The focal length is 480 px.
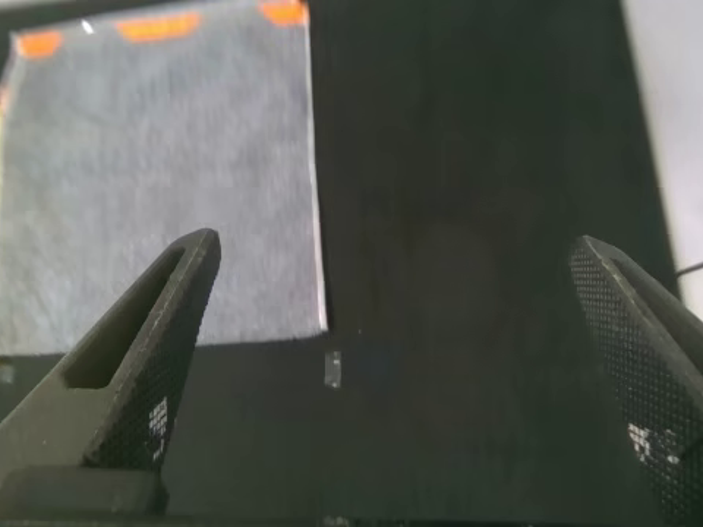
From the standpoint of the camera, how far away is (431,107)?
1.477 feet

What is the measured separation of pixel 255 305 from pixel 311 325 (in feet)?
0.175

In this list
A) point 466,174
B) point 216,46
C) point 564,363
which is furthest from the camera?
point 216,46

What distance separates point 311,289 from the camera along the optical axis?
0.422 metres

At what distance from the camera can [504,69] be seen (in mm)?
450

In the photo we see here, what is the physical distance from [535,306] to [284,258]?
221mm

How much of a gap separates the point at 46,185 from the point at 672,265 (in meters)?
0.584

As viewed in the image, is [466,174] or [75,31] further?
[75,31]

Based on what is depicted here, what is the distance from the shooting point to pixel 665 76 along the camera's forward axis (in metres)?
0.429

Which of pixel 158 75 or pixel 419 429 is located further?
pixel 158 75

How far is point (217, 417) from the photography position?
416 millimetres

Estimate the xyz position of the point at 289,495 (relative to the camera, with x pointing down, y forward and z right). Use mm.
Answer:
(194, 394, -52)

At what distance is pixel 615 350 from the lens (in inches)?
4.04

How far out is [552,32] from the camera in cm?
45.3

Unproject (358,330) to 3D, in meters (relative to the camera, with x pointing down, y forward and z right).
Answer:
(0.058, 0.415, 0.006)

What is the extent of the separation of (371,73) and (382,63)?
0.052 feet

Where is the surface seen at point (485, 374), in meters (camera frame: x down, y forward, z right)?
(0.092, 0.394, 0.112)

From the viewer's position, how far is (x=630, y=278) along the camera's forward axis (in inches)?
4.08

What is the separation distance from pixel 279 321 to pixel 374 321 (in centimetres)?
8.3

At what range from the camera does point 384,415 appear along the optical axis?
398 mm

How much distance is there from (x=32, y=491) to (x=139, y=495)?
13 mm

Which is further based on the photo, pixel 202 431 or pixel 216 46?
pixel 216 46

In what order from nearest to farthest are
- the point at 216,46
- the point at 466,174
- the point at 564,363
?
the point at 564,363 → the point at 466,174 → the point at 216,46
